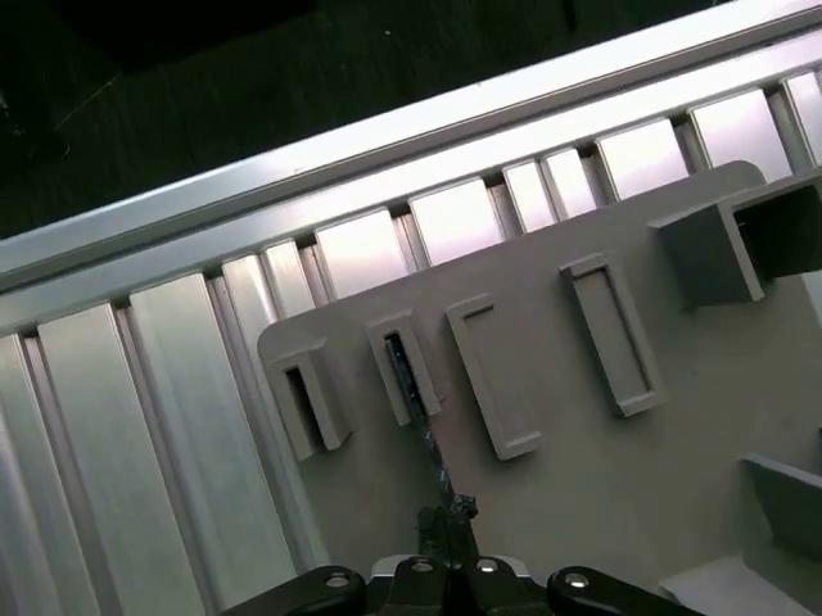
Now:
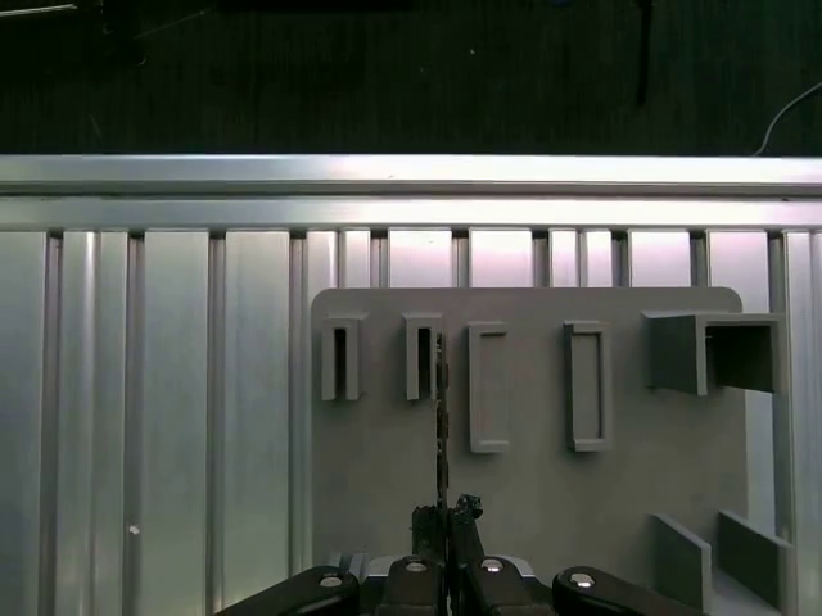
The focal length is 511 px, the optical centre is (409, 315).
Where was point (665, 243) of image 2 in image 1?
[645, 139]
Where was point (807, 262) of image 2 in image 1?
[819, 104]
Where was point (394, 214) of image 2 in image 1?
[316, 213]
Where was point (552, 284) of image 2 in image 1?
[527, 229]
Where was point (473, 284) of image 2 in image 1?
[433, 262]
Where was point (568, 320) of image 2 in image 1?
[562, 264]
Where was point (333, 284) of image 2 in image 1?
[272, 318]
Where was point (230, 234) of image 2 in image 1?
[135, 296]
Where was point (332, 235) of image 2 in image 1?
[252, 260]
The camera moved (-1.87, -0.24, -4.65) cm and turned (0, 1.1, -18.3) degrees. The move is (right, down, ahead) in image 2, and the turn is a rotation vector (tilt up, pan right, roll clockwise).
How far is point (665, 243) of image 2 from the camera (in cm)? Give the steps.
Same point in image 1: (645, 139)
Lens distortion: small
With the camera's turn undone = (645, 139) rotated by (0, -1.1, 18.3) degrees = (676, 221)
Shift in y = 221 - 243 = -22 px
Pixels from centre = 221 - 315 = -94 px
Depth = (focal length * move down - pixels from centre * move ahead) / shift = (511 * (-0.24) - (-94) * (-4.65)) / (-22) = (-122.64 - 437.1) / (-22) = -559.74 / (-22) = 25.4 cm
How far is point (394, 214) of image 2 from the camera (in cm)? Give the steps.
Same point in image 1: (316, 213)
Lens distortion: small
With the camera's turn undone = (316, 213) rotated by (0, -1.1, 18.3) degrees = (343, 187)
Shift in x = 343 - 394 = -51 px
Pixels from centre = 343 - 409 = -66 px
Depth = (focal length * move right - pixels from centre * move ahead) / shift = (511 * (-1.87) - (-66) * (-4.65)) / (-51) = (-955.57 - 306.9) / (-51) = -1262.47 / (-51) = 24.8 cm
